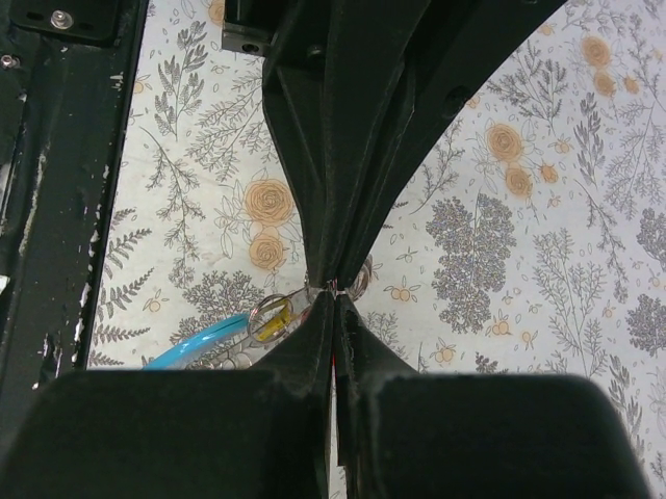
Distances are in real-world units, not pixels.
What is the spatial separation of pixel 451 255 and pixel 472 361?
0.091 meters

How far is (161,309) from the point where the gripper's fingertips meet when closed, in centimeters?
18.9

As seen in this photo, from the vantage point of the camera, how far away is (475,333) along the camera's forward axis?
1.133ft

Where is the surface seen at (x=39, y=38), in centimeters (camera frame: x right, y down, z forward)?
(-22.4, -16.2, 30.3)

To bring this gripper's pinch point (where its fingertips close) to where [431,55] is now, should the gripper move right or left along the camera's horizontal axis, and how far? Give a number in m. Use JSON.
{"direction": "right", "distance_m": 0.024}

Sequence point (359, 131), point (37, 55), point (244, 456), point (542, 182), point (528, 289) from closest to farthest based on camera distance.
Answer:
point (244, 456) → point (359, 131) → point (37, 55) → point (528, 289) → point (542, 182)

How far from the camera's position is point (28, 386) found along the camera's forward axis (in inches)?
10.27

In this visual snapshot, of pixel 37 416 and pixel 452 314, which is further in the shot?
pixel 452 314

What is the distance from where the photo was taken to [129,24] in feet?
1.068

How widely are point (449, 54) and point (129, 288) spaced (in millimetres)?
267

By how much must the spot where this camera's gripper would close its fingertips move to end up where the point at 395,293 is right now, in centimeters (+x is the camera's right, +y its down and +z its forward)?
(4.9, 1.4, 18.6)

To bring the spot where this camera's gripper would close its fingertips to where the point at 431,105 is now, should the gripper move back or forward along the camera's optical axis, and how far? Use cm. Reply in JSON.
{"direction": "back", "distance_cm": 3.7}

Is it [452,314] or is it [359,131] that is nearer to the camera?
[359,131]

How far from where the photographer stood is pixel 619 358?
1.232 ft

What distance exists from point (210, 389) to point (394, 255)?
1.030ft

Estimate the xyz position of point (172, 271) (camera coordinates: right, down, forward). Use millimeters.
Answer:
(-120, 13, 297)

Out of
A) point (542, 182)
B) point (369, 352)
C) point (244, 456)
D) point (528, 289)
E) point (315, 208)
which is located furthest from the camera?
point (542, 182)

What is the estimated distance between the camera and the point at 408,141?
12.0cm

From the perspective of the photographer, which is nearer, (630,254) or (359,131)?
(359,131)

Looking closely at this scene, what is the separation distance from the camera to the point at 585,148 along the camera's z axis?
1.365 feet

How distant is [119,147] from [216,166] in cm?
7.3

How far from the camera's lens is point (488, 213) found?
0.372m

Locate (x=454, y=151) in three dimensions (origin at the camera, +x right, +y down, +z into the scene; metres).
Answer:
(0.109, -0.095, 0.376)

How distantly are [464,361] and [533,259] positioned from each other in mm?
118

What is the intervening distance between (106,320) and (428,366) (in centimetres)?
24.3

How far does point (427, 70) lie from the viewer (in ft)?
0.342

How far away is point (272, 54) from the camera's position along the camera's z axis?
13.6cm
